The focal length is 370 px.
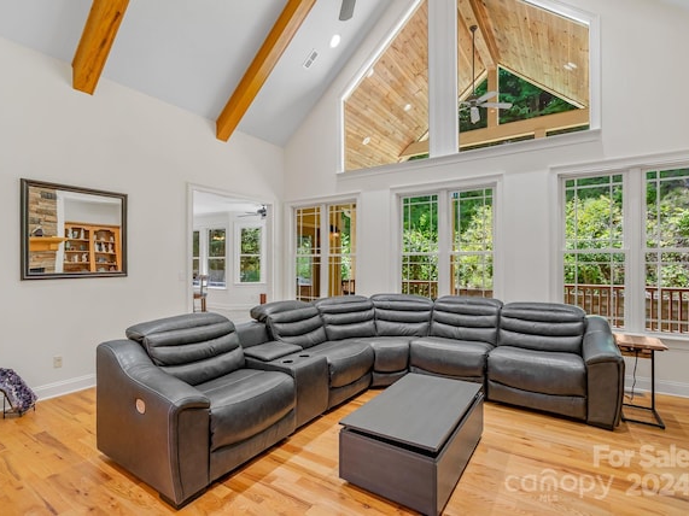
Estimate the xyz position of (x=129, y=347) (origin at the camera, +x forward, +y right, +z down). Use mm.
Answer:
(2415, -1427, 596)

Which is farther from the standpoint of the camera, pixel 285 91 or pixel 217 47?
pixel 285 91

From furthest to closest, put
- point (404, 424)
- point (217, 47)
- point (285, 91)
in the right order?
point (285, 91)
point (217, 47)
point (404, 424)

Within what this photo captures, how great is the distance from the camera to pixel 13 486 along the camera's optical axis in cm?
217

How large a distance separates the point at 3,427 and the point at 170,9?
4.24 metres

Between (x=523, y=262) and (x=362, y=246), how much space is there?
87.4 inches

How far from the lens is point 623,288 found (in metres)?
4.16

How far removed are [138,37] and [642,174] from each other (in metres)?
5.56

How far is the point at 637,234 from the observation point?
405 centimetres

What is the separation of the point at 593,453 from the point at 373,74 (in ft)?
18.0

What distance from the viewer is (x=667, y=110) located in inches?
153

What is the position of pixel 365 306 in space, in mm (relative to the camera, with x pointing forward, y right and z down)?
(4625, 247, 606)

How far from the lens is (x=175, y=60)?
14.3 ft

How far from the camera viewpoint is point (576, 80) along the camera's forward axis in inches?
177

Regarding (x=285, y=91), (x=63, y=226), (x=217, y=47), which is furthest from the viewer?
(x=285, y=91)

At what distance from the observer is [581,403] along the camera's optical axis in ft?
10.4

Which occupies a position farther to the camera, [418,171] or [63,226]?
[418,171]

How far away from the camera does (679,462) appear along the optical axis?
2.59 metres

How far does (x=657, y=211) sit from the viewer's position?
4.02m

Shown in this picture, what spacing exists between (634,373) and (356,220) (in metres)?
3.80

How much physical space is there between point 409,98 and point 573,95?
6.84 ft

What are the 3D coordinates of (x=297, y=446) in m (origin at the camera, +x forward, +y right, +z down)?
(2.72, -0.35, 1.39)

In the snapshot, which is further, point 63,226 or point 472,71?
point 472,71
